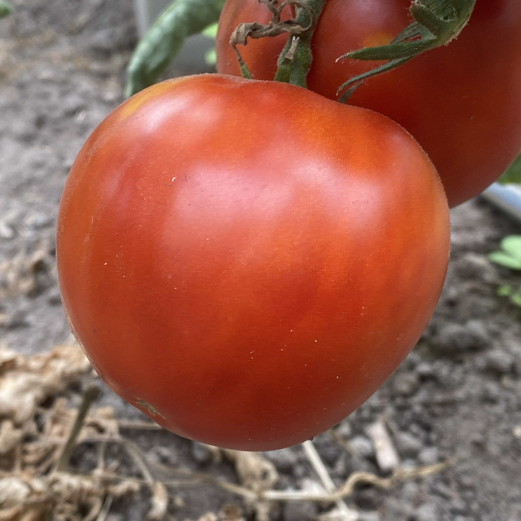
is the ripe tomato on vine @ (250, 256) over 50 mm wide
yes
please estimate depth for the ripe tomato on vine @ (250, 256)
around 180 mm
